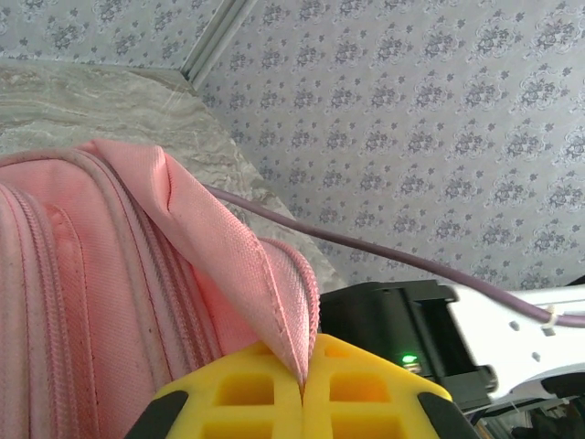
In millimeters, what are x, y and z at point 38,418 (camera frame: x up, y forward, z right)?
(-53, 95, -69)

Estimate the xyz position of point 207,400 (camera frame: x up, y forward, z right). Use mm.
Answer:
(-31, 61, -15)

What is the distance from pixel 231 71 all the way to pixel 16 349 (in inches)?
32.98

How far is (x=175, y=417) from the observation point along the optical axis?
0.185 feet

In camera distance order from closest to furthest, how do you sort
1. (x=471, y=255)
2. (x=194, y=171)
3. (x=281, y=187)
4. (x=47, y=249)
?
(x=47, y=249)
(x=194, y=171)
(x=471, y=255)
(x=281, y=187)

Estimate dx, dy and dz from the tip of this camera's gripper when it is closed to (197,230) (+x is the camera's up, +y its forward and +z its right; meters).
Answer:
(0.032, 0.001, -0.027)

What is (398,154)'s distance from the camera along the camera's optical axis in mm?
727

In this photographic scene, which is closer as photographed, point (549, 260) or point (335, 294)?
point (335, 294)

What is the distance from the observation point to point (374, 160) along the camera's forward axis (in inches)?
29.61

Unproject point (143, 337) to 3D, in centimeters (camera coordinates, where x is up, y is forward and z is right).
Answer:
(-3.6, 10.9, -4.7)

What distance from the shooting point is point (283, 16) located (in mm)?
746

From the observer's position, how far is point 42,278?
0.357 ft

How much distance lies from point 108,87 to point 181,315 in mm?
655

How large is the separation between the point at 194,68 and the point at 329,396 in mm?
919

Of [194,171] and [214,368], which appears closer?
[214,368]

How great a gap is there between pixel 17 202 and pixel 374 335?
15.4cm

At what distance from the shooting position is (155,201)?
0.110m

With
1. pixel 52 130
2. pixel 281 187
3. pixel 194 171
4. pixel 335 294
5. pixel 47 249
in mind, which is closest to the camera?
pixel 47 249

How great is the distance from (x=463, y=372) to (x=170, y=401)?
15.8cm

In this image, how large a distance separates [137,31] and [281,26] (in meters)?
0.287

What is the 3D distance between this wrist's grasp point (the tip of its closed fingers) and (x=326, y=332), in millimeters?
101

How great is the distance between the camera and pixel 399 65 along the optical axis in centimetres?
67.6

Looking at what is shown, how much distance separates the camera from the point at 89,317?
0.112 meters

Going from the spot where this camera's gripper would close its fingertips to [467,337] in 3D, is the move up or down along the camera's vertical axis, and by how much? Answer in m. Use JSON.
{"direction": "down", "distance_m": 0.026}

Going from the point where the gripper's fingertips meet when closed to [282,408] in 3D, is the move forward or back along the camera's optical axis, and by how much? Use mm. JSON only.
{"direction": "back", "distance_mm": 34}

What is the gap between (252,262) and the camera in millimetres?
82

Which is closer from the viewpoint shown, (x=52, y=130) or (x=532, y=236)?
(x=52, y=130)
